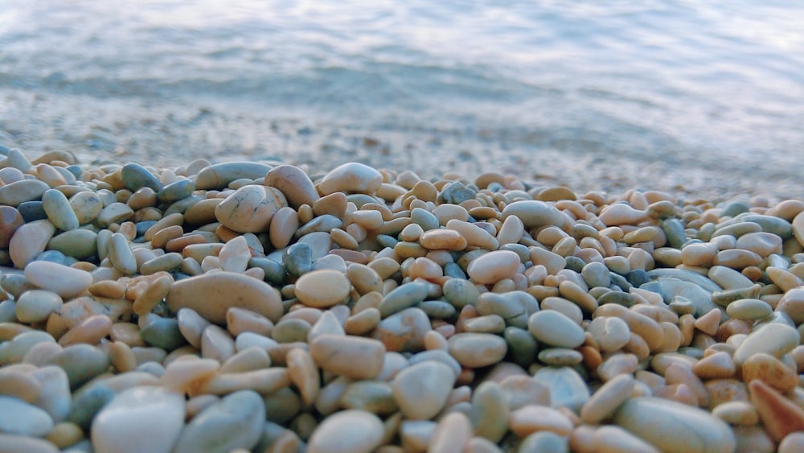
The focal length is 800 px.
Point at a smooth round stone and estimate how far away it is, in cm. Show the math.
Position in the image: (224, 296)
Opposite edges: (169, 293), (280, 299)
Span in the image = √((280 - 169)² + (299 - 293)²) = 111 px
Real span ≈ 2.6 cm
Distance = focal length × real span / span in the image = 800 × 2.6 / 111 = 18.7 cm
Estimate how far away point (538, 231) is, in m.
0.242
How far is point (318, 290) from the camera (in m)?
0.188
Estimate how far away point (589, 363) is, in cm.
18.0
